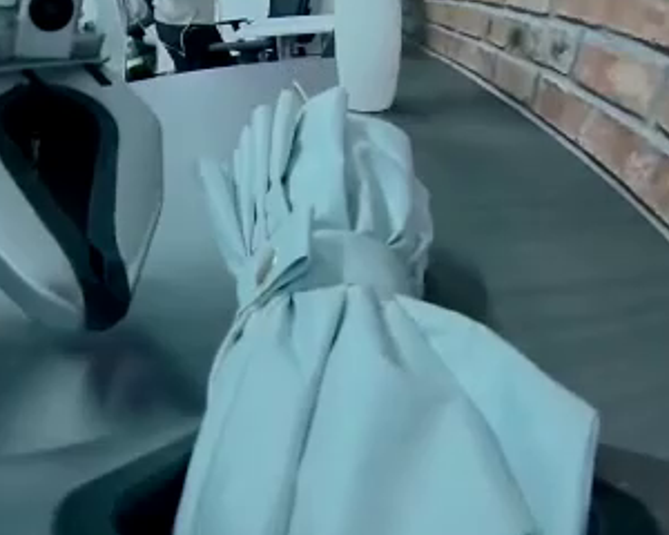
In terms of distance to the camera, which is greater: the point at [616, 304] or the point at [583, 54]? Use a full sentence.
Looking at the point at [616, 304] and the point at [583, 54], the one further back is the point at [583, 54].
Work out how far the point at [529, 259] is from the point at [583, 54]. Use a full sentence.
The point at [529, 259] and the point at [583, 54] are 26.3 cm apart.
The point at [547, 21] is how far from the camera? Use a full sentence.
From the viewpoint of this photo, the point at [547, 21] is 30.3 cm away.
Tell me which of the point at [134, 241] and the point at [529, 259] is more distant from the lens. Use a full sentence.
Looking at the point at [134, 241] and the point at [529, 259], the one further back is the point at [529, 259].
